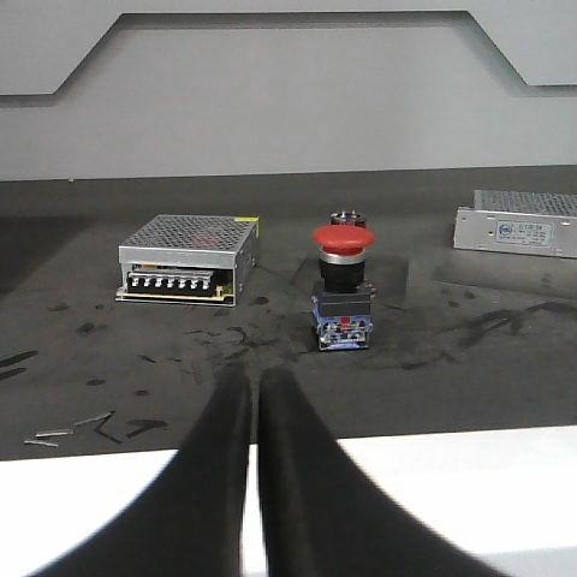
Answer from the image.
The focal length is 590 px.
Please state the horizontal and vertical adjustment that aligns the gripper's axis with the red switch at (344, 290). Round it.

6 centimetres to the right, 8 centimetres down

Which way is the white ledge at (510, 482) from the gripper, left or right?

right

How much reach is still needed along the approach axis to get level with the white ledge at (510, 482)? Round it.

9 centimetres

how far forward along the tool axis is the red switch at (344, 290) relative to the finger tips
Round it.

24 centimetres

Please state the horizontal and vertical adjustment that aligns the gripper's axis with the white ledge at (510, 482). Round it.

10 centimetres to the right, 10 centimetres down

